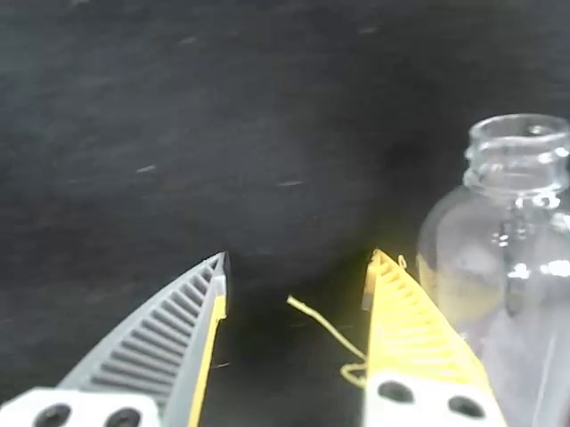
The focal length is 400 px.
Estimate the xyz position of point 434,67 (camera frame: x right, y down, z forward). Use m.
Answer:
(0.046, -0.041, 0.118)

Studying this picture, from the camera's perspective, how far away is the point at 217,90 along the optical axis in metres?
0.118

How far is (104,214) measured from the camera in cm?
13.1

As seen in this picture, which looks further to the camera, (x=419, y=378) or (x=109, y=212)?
(x=109, y=212)

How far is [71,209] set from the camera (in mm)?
130

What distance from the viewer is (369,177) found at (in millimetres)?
130

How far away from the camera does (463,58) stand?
0.117m

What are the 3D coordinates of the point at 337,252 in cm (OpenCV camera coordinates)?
(2.2, 1.5, 14.0)

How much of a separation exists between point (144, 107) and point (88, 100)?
16 millimetres

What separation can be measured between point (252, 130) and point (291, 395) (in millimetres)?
108

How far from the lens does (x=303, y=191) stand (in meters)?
0.131

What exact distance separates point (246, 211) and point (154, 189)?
3.0 centimetres

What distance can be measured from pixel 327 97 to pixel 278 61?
0.058ft

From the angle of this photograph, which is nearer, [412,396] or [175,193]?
[412,396]

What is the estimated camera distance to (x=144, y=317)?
9.9cm

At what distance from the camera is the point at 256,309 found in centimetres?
14.7

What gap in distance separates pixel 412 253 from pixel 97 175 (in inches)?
4.24

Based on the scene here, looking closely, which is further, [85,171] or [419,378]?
[85,171]

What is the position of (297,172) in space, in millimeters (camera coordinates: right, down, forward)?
(7, -11, 128)

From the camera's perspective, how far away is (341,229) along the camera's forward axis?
0.137 m

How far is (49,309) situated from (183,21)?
10.8 cm
